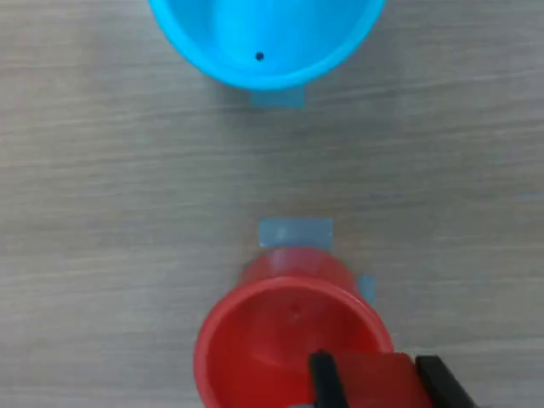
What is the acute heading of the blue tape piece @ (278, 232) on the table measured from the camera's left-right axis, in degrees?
0 deg
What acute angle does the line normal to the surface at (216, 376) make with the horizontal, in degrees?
2 deg
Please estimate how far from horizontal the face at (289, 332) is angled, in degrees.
8 deg
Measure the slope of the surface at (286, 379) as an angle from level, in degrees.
81 deg
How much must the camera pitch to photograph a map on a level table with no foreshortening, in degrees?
13 deg
